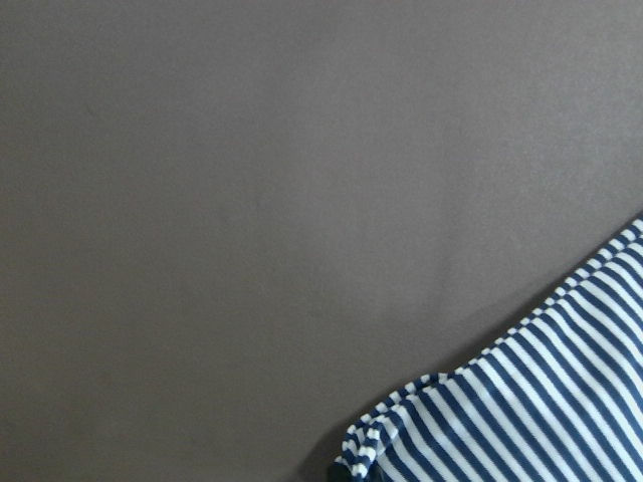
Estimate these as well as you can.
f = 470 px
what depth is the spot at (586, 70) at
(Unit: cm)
approximately 18.7 cm
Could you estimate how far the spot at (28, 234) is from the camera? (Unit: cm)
approximately 16.5 cm
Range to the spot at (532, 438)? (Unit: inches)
approximately 6.2 in
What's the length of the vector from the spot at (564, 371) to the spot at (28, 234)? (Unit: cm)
approximately 19.4 cm
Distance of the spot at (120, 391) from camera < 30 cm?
yes
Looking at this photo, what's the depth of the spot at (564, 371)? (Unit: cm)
approximately 16.2 cm
